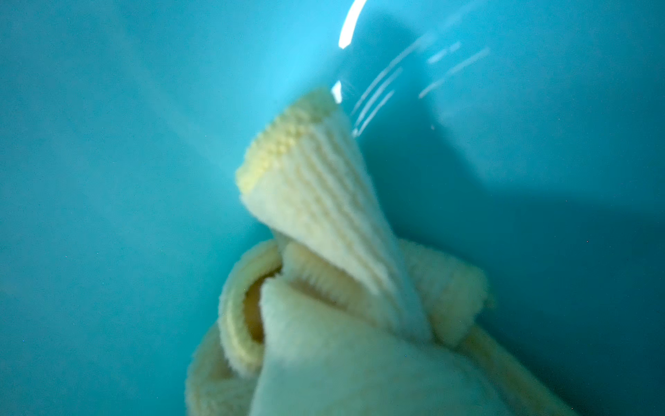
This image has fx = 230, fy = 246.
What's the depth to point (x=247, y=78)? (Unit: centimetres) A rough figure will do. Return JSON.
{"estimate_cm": 6}
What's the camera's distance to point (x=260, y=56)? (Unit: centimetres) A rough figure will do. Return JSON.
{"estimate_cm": 6}
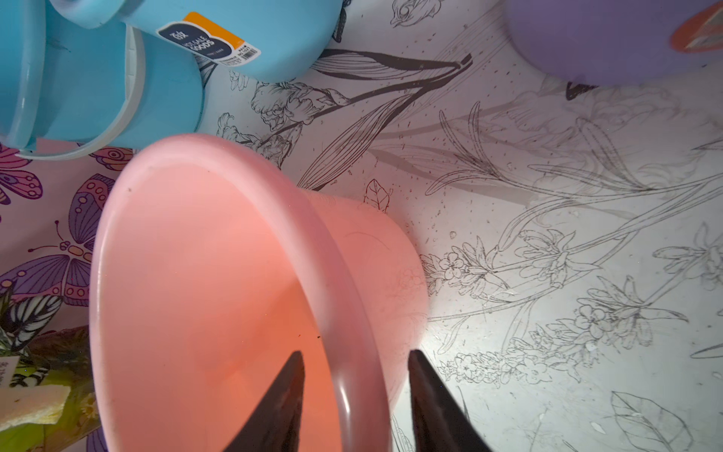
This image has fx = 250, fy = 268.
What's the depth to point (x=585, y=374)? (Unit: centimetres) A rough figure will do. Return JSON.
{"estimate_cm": 19}
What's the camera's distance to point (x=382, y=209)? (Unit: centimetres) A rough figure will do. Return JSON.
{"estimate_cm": 26}
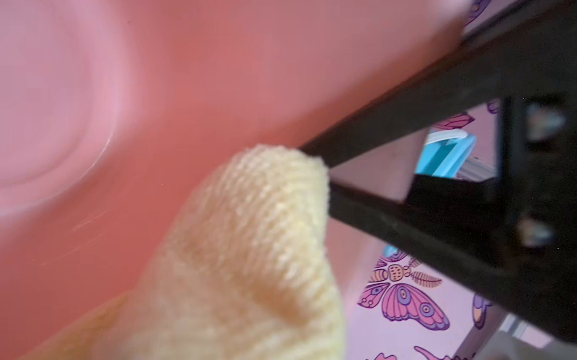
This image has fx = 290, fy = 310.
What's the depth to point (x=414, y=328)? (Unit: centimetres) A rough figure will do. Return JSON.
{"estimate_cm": 60}
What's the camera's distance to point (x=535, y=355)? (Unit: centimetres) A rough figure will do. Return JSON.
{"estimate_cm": 11}
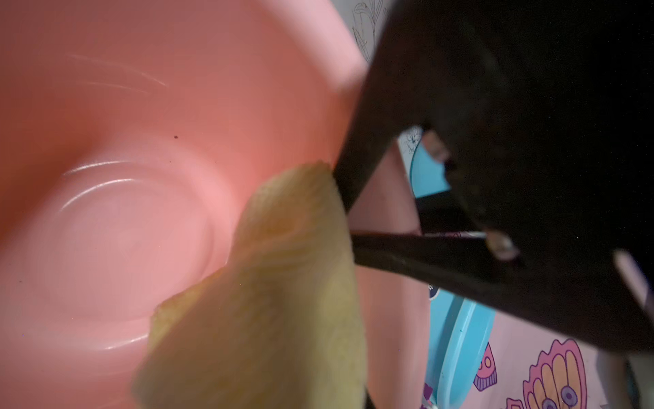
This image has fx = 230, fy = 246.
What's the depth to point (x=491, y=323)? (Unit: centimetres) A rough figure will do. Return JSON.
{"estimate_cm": 41}
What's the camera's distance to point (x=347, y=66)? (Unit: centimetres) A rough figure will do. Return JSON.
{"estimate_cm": 6}
